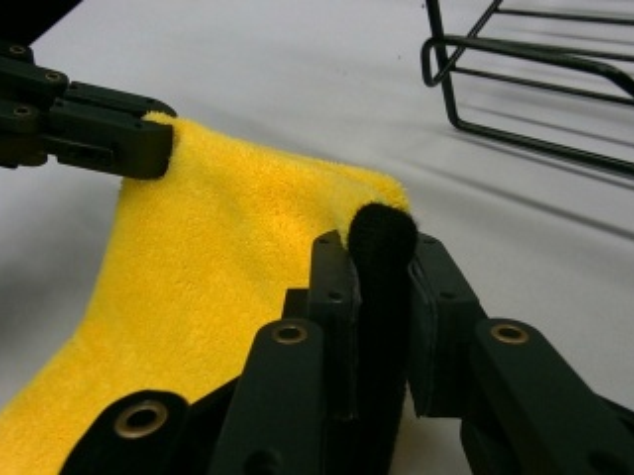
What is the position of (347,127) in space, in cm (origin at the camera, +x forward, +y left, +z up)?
(21.8, -1.6, 5.6)

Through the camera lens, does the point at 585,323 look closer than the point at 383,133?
Yes

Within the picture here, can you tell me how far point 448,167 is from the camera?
18.3cm

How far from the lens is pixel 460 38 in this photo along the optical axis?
0.164m

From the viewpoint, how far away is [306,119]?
23.3 centimetres

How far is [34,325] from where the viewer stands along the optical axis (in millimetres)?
224

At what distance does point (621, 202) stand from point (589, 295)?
0.039 metres

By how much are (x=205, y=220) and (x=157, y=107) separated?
0.051 m

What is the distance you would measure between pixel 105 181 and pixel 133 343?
134 mm

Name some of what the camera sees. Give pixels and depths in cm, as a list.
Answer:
- towel (216, 278): 16.4 cm

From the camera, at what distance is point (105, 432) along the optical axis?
5.4 centimetres

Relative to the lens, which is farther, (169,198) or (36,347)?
(36,347)

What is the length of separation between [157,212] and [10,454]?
11.2cm

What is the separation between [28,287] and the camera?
24.2cm

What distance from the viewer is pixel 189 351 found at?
0.165 metres

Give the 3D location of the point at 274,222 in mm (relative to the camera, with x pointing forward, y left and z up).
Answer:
(139, 13, 5)

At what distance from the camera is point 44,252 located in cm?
25.4

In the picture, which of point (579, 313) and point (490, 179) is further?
point (490, 179)
